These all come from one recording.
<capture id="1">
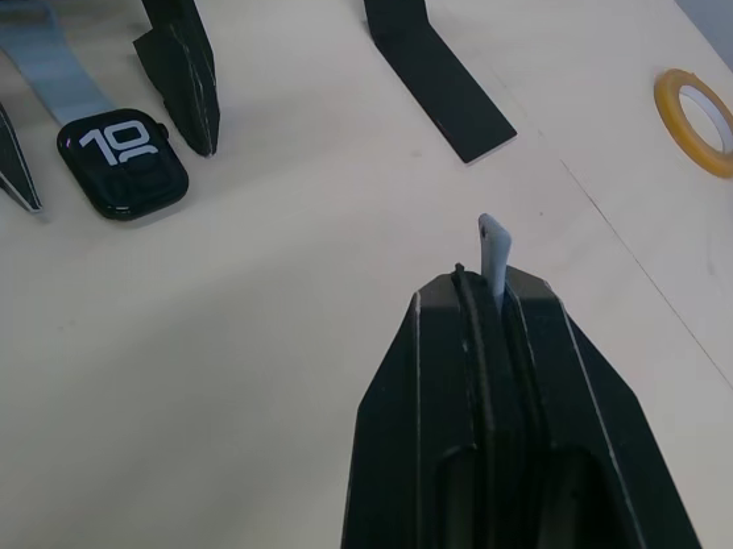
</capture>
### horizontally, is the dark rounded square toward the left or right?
left

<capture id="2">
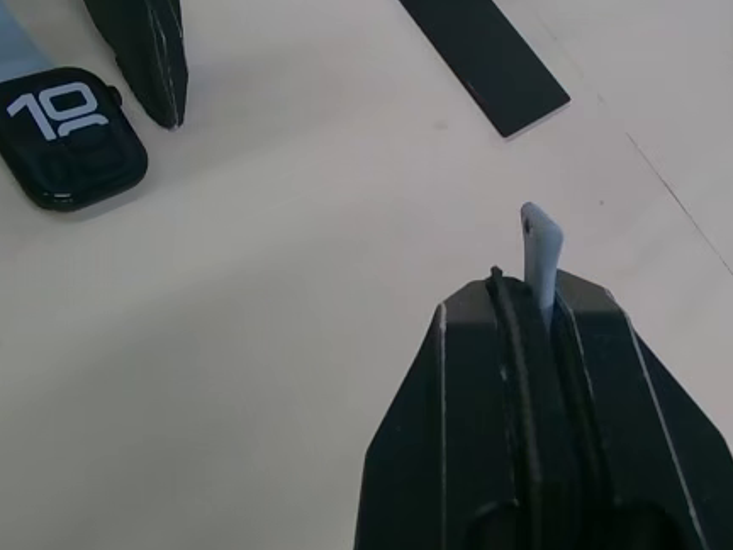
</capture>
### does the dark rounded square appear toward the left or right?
left

